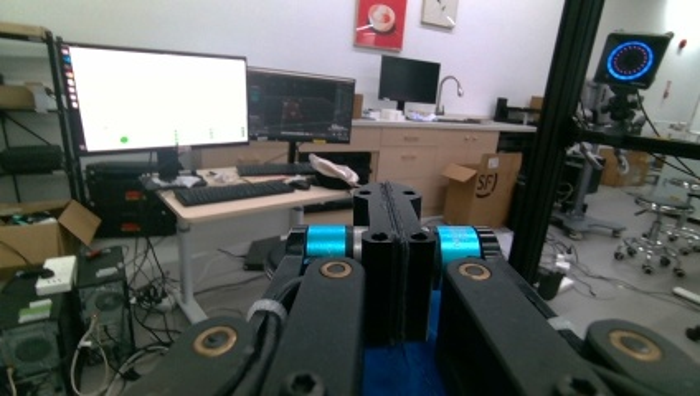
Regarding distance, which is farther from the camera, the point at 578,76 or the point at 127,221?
the point at 127,221

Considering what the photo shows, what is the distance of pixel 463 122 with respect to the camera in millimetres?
3275

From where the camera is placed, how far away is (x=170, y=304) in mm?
1683

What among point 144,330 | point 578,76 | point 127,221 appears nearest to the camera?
point 578,76

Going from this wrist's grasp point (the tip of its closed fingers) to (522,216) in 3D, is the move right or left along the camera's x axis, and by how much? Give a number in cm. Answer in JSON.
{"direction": "right", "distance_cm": 59.7}

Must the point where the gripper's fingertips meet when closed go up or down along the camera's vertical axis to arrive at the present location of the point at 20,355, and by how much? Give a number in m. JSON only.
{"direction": "down", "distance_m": 0.446}

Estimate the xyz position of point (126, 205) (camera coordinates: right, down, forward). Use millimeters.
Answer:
(-1427, 49, 2270)

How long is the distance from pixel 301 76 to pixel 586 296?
2.052 meters

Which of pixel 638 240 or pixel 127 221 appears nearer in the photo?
pixel 127 221

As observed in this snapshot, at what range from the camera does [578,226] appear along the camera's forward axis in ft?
10.102

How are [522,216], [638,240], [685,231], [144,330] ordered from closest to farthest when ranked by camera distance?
[522,216], [144,330], [638,240], [685,231]

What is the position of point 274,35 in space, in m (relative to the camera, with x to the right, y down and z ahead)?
(-0.547, -1.181, 2.597)

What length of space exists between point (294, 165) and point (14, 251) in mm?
1405

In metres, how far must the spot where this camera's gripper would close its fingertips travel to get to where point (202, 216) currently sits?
1.145

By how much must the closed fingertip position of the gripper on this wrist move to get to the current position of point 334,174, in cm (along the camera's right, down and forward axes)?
(-7.7, -10.9, 142.8)

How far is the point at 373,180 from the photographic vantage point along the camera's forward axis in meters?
2.838

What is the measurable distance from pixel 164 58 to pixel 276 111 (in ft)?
1.684

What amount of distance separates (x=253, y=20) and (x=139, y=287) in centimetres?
189.0

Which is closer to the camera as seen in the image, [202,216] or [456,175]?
[202,216]

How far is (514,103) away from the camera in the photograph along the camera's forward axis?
3834 millimetres

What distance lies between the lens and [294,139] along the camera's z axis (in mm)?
1728

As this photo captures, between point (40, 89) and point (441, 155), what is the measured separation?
2765 mm

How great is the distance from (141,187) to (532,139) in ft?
11.031

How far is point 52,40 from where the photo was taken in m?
1.942

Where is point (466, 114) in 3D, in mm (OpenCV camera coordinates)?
(1165, -833, 3586)

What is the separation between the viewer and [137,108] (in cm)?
125.5

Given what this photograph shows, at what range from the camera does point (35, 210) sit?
1919mm
